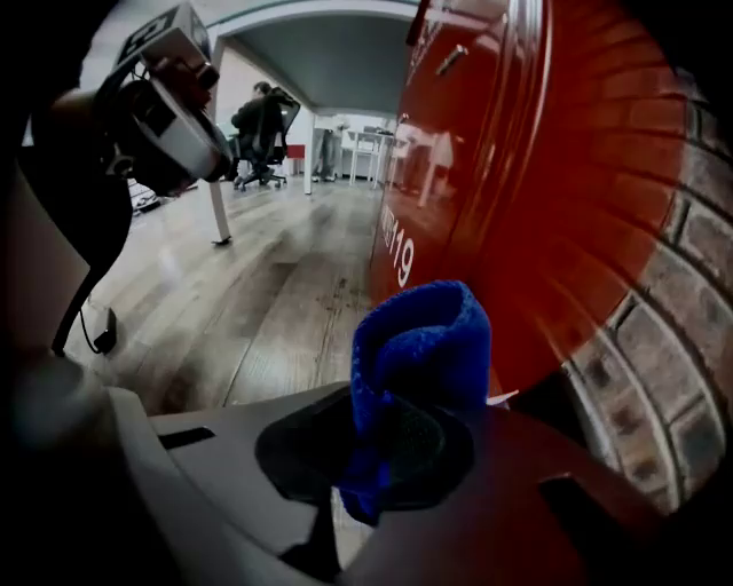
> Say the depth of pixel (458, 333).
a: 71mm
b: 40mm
a
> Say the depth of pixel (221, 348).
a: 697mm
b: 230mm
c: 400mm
b
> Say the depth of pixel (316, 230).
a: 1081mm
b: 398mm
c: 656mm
c
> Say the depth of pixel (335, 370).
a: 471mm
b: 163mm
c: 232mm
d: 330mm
c
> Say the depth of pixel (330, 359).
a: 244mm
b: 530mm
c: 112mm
a
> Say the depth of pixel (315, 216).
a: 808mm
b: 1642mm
a
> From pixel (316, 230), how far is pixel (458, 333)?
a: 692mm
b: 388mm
a
